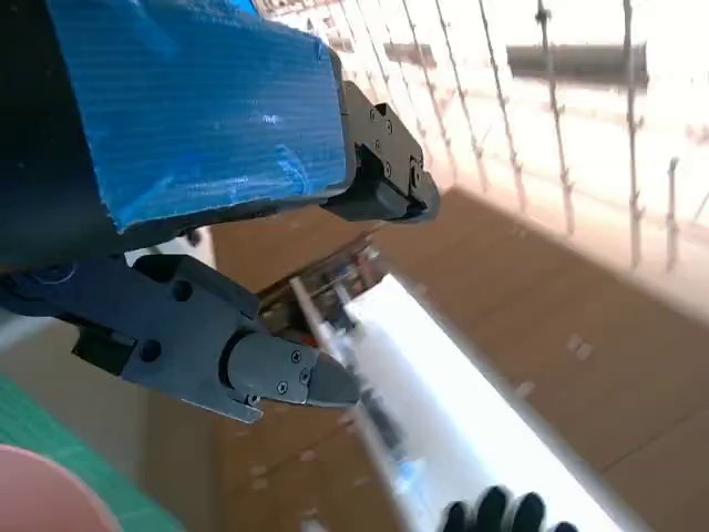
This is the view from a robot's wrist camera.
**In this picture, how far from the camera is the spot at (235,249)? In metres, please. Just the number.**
4.11

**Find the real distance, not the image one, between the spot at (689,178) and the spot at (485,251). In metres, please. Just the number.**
1.22

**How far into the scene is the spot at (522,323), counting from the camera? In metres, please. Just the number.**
2.48

